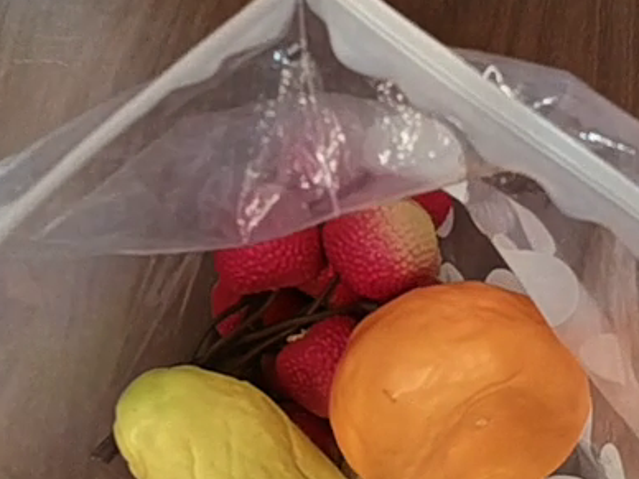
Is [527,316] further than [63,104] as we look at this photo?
No

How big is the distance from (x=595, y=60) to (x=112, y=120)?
275mm

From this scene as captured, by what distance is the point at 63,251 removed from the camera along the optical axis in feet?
0.79

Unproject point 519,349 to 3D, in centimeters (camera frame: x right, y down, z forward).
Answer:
(5.3, 3.0, 14.0)

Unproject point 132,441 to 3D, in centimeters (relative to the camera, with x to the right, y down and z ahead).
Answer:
(-5.4, 5.7, 14.6)

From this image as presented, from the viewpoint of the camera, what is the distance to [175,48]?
255 mm

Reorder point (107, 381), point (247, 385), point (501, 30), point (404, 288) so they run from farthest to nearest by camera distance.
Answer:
point (501, 30) → point (107, 381) → point (404, 288) → point (247, 385)

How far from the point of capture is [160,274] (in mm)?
249

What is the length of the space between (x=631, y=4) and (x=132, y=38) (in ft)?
1.02

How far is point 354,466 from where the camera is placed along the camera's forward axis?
0.15 m

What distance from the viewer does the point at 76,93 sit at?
0.24 m

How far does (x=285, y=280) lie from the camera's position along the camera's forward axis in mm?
200

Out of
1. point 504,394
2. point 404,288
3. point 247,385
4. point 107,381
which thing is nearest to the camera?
point 504,394

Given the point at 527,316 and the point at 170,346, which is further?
the point at 170,346

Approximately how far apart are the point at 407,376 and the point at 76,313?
0.17 m

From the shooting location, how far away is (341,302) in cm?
21.0

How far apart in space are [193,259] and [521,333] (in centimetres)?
15.7

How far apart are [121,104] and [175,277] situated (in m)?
0.09

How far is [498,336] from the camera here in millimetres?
140

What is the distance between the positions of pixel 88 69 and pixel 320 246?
148mm

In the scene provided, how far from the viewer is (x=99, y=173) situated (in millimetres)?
244

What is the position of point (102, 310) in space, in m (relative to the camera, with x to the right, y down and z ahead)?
(-0.100, 0.032, 0.244)

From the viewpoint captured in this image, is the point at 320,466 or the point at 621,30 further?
the point at 621,30
